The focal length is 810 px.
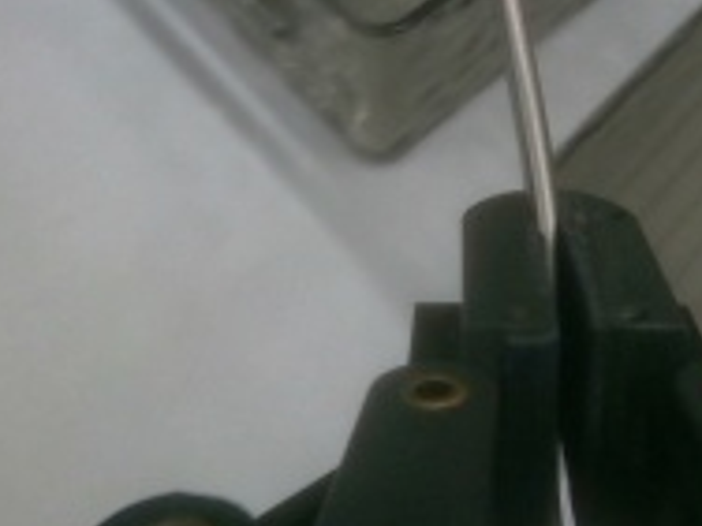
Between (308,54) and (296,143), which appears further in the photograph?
(296,143)

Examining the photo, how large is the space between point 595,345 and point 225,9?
0.697ft

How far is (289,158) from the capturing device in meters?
0.26

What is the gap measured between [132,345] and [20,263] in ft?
0.14

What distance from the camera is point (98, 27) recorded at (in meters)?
0.27

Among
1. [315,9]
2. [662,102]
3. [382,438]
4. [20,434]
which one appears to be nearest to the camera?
[382,438]

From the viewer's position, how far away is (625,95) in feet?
0.83

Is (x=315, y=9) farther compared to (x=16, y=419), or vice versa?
(x=16, y=419)

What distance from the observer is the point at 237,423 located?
0.764 feet

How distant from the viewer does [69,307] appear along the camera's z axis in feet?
0.80

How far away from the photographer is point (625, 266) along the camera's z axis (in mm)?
82

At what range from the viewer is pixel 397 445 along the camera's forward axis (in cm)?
6.4

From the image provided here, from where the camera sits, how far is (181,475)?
0.23 m

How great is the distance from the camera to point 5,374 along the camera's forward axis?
0.24 meters

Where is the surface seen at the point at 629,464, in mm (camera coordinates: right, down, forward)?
(26, 19, 75)

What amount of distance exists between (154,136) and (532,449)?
206 mm

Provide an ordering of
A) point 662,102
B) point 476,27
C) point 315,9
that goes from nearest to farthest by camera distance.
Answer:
point 315,9 → point 476,27 → point 662,102

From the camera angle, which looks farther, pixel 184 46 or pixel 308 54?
pixel 184 46

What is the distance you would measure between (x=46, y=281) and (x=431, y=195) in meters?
0.11

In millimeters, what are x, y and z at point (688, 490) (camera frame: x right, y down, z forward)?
(28, 19, 66)

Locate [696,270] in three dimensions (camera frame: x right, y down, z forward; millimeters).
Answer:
(106, 3, 239)

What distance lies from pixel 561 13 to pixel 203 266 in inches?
5.42
